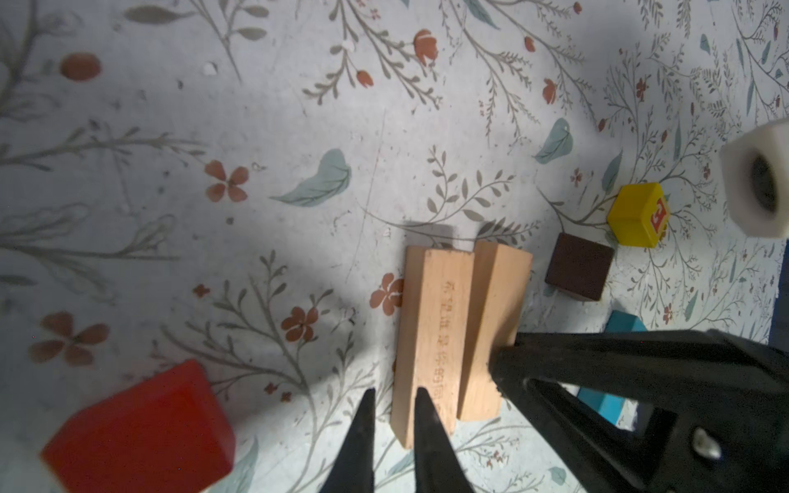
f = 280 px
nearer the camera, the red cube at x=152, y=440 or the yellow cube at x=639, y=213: the red cube
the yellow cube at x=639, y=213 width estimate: 4 centimeters
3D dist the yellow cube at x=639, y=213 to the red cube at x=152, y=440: 24 centimeters
